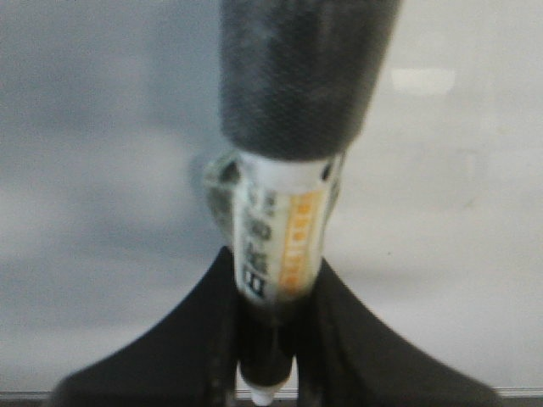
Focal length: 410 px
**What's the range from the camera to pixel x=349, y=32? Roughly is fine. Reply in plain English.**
Pixel x=349, y=32 has a depth from the camera of 57 mm.

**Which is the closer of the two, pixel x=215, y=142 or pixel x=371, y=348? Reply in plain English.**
The nearer to the camera, of pixel x=215, y=142 and pixel x=371, y=348, is pixel x=371, y=348.

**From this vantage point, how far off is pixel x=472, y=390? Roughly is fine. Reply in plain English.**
The z-distance from the camera to pixel x=472, y=390 is 61 mm.

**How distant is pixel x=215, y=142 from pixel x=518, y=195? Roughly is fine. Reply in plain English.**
Measured point to point, pixel x=518, y=195 and pixel x=215, y=142 are 95 mm apart.

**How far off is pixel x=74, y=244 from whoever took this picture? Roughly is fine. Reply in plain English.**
In camera coordinates, pixel x=74, y=244 has a depth of 133 mm.

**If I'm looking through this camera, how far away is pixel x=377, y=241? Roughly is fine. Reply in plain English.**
The estimated depth of pixel x=377, y=241 from the camera is 136 mm.

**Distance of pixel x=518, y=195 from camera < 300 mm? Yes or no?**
yes

